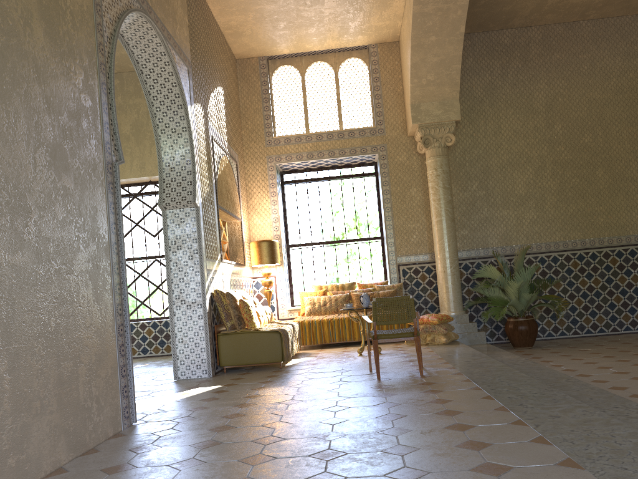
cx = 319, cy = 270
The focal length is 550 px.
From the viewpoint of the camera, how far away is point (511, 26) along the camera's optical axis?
14.7 meters

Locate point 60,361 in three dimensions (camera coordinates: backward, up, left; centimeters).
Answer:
(-505, -83, 236)

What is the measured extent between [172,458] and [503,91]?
43.7ft

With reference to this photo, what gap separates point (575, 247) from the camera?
14.5 m

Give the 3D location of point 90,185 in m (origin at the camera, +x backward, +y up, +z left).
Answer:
(-5.94, 0.91, 2.46)

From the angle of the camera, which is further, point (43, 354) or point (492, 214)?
point (492, 214)

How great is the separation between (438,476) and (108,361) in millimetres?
3822

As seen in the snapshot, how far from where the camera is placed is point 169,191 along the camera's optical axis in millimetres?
10017

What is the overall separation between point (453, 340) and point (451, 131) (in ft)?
17.1

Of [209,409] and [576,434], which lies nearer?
[576,434]

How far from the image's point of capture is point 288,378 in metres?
9.09

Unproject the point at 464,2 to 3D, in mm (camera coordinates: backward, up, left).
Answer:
(-11896, 5763, -3137)

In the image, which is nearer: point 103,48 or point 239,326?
point 103,48

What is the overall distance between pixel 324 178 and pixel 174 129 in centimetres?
654

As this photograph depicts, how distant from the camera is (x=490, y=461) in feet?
13.4

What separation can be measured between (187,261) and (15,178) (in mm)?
5469

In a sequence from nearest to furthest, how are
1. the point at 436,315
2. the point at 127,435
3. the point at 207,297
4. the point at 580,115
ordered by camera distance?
the point at 127,435, the point at 207,297, the point at 436,315, the point at 580,115

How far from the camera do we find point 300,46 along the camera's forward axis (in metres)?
14.8

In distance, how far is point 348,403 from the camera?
6.62 m

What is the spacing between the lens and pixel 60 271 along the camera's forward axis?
5174mm

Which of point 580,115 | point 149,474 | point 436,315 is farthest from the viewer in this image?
point 580,115

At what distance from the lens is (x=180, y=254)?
10.0 meters

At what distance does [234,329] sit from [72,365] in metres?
5.62
